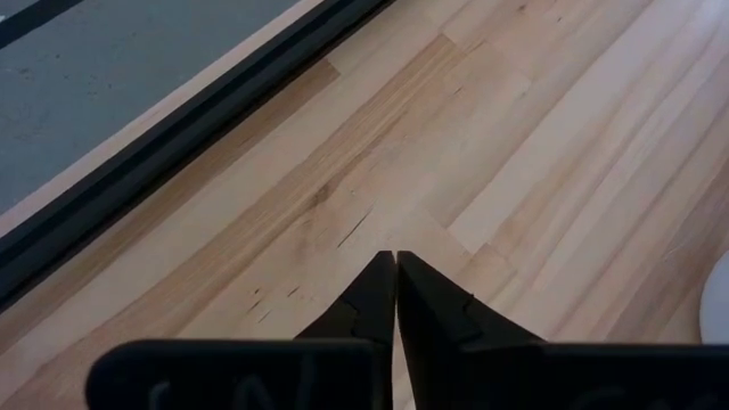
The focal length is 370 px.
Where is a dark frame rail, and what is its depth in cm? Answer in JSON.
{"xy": [171, 148], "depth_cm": 19.7}
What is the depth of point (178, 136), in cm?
19.9
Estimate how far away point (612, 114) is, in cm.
26.0
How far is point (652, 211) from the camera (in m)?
0.246
